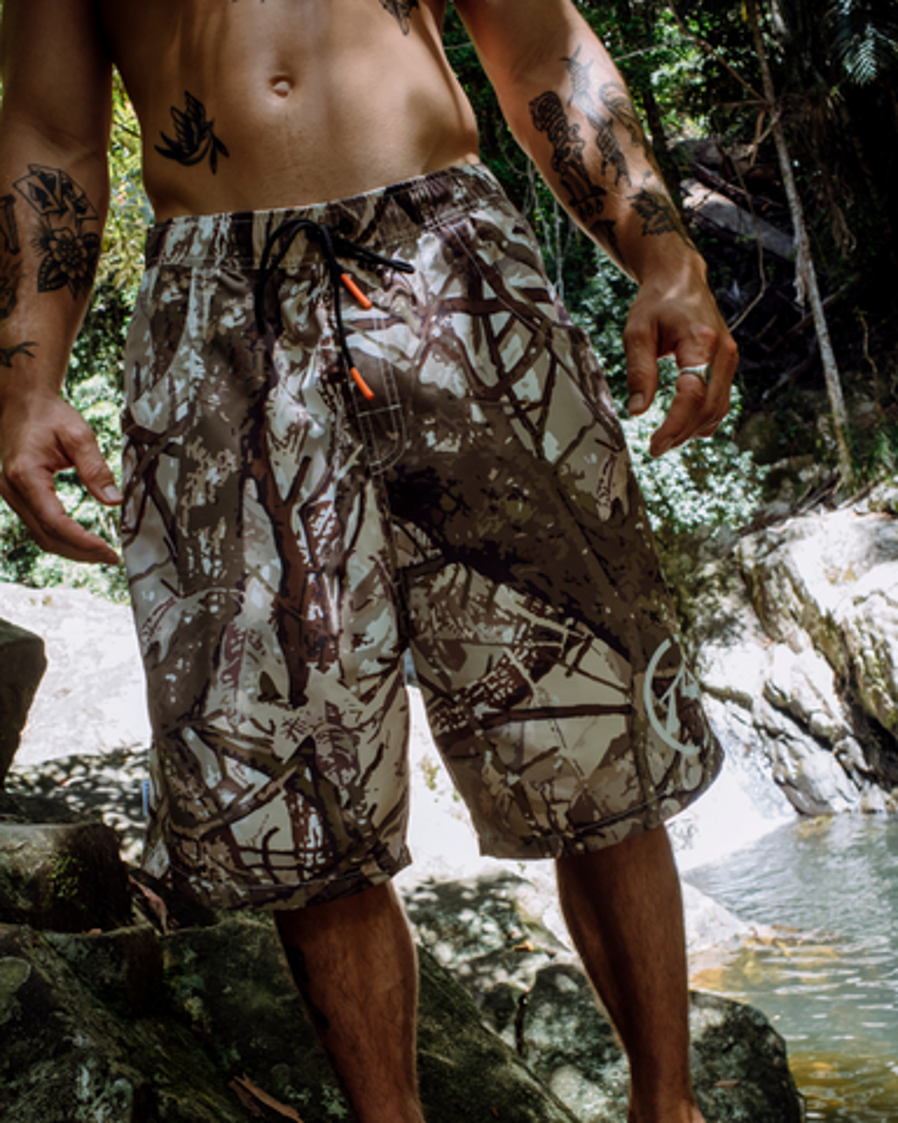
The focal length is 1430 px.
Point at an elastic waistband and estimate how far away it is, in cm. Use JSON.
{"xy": [342, 216], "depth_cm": 124.0}
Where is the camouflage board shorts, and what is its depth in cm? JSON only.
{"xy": [389, 553], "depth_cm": 121.6}
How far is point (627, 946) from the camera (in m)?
1.251
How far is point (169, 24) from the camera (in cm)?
128.9
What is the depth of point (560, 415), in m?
1.239
